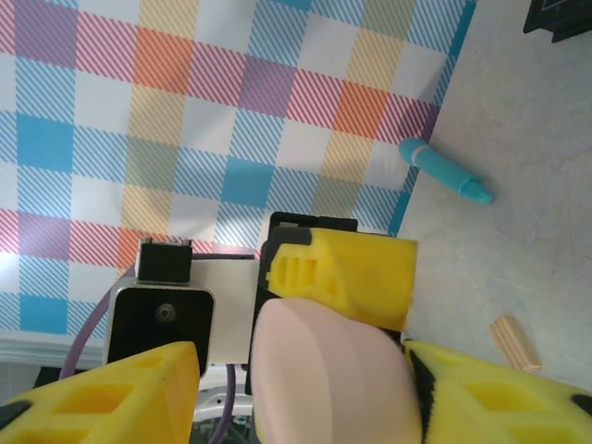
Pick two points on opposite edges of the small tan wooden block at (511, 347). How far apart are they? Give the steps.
True span ~ 3.1 cm
Endpoints: (502, 354), (527, 338)
Span in the image = sqrt((527 - 502)**2 + (354 - 338)**2) = 30 px
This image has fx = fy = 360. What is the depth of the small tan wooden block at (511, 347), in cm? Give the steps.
Distance from the camera = focal length * true span / span in the image = 360 * 3.1 / 30 = 37.2 cm
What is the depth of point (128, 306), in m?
0.144
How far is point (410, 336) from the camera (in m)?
0.592
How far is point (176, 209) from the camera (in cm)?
68.5
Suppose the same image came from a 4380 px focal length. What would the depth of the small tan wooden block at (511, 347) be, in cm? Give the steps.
Distance from the camera = focal length * true span / span in the image = 4380 * 3.1 / 30 = 452.6 cm
